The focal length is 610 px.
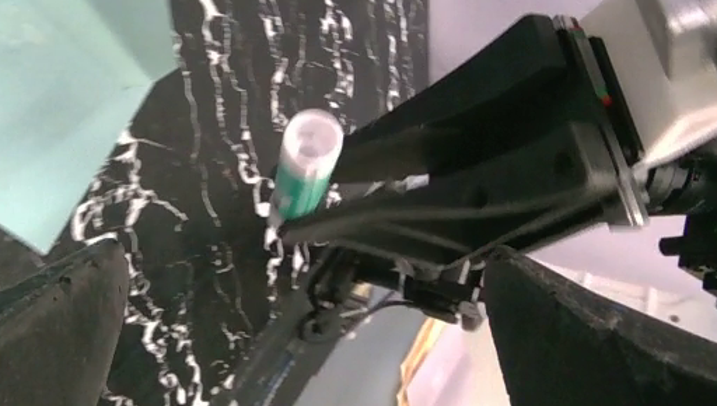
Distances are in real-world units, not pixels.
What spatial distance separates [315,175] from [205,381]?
30.0 cm

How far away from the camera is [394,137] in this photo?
9.08 inches

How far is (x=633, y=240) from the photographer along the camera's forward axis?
2.663ft

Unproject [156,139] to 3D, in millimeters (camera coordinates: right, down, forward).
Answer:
(-119, -37, 347)

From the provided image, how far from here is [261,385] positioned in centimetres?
53.5

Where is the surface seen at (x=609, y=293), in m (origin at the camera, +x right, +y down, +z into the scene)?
(0.338, 0.121, 0.852)

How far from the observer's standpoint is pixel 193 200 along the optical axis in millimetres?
391

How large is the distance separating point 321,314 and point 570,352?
0.517 m

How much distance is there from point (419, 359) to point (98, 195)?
0.762 m

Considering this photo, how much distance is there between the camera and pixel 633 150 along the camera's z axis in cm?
20.3

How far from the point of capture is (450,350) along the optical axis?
3.696 ft

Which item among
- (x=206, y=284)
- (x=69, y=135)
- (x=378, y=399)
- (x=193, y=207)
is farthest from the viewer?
(x=378, y=399)

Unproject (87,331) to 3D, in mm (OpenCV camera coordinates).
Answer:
(-53, 25, 116)

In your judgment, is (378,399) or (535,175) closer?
(535,175)

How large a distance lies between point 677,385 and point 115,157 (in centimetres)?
30.3

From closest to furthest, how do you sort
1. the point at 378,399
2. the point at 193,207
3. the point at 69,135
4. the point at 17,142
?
the point at 17,142, the point at 69,135, the point at 193,207, the point at 378,399

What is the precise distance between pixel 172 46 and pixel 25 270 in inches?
5.76

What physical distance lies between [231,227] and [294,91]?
0.122 metres

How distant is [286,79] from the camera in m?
0.467

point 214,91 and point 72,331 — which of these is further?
point 214,91

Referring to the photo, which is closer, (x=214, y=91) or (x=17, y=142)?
(x=17, y=142)

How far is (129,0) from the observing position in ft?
0.985

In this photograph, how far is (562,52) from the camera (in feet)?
0.681
